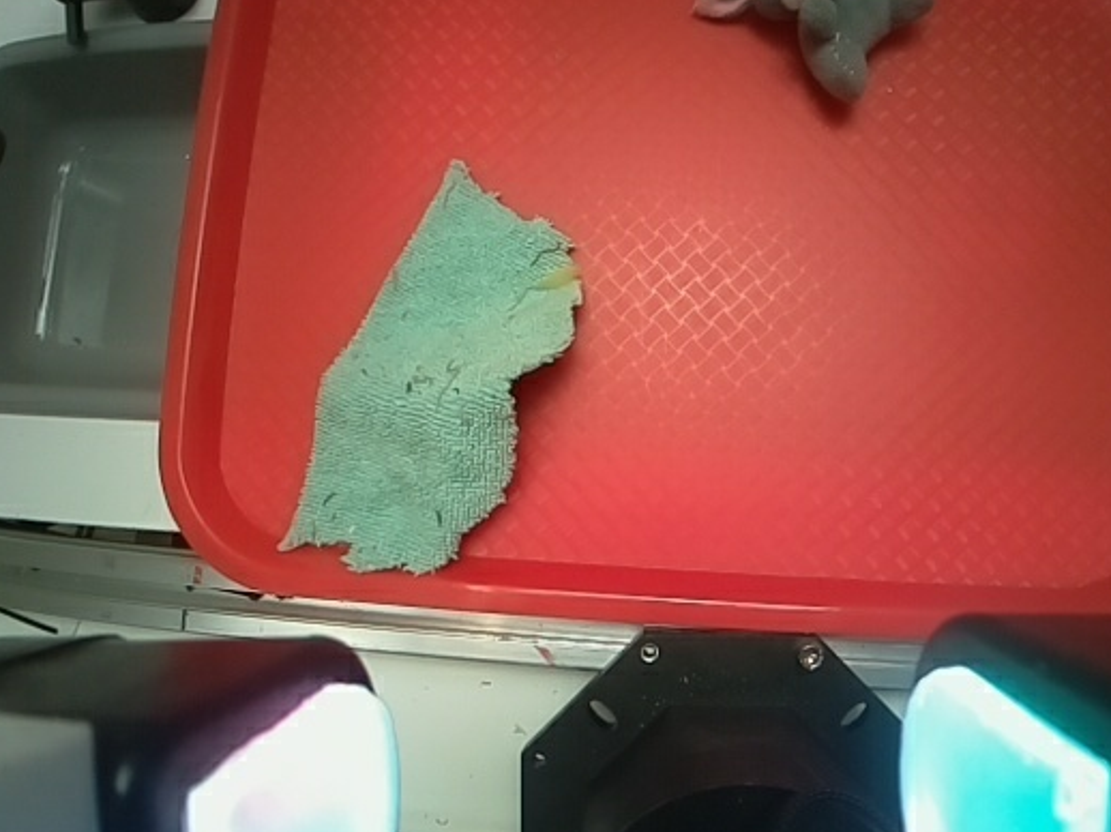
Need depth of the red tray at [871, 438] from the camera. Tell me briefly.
The red tray at [871, 438] sits about 27.3 cm away.
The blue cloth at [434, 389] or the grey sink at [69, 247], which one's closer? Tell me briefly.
Should be the blue cloth.
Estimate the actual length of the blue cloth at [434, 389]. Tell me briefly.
15.1 cm.
